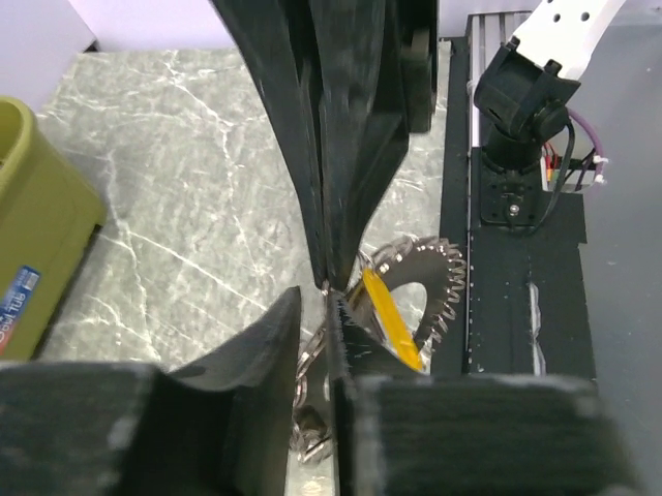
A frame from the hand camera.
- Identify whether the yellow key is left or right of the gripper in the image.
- right
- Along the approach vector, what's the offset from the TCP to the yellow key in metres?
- 0.018 m
